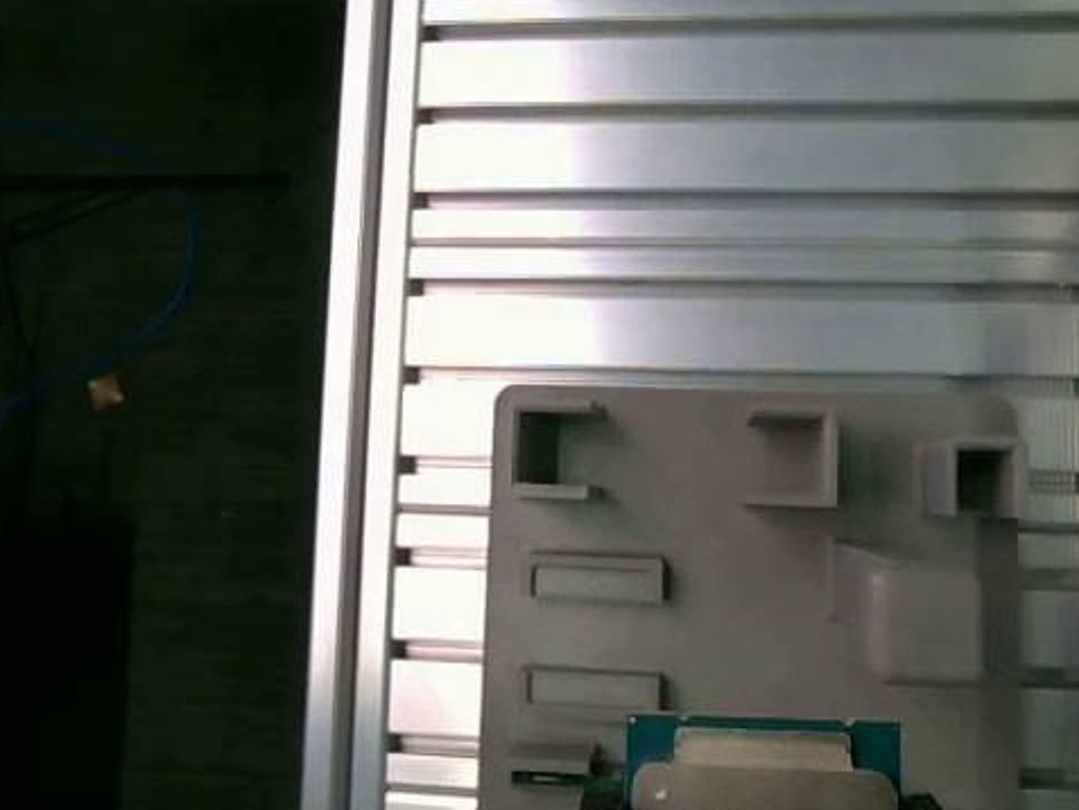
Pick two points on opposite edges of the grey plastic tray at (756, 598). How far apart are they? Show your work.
Physical size ≈ 21.9 cm
Edges: (487, 629), (1016, 641)
Size in pixels = sqrt((1016 - 487)^2 + (641 - 629)^2) = 529 px
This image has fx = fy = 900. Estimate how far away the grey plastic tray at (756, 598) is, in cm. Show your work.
Distance = focal length * physical size / size in pixels = 900 * 21.9 / 529 = 37.3 cm
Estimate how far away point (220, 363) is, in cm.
131.1
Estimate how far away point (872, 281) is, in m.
0.39
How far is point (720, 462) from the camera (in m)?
0.38
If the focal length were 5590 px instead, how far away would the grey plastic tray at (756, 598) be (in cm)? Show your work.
Distance = focal length * physical size / size in pixels = 5590 * 21.9 / 529 = 231.4 cm
